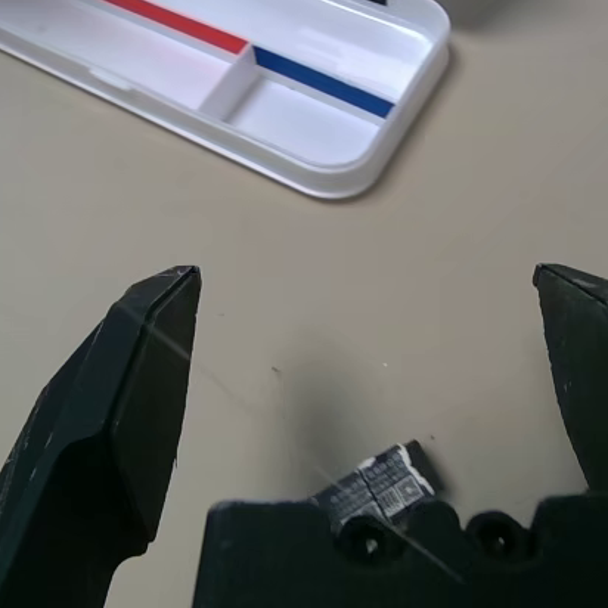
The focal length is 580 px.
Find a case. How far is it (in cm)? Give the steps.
Pixel: (247, 24)
Edge pixels: (0, 48), (446, 48)
Apparent span = 446 − 0 = 446 px
True span ≈ 17.6 cm
Depth = focal length × true span / apparent span = 580 × 17.6 / 446 = 22.9 cm
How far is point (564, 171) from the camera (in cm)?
19.4
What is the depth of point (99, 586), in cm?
7.8
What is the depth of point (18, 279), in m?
0.191
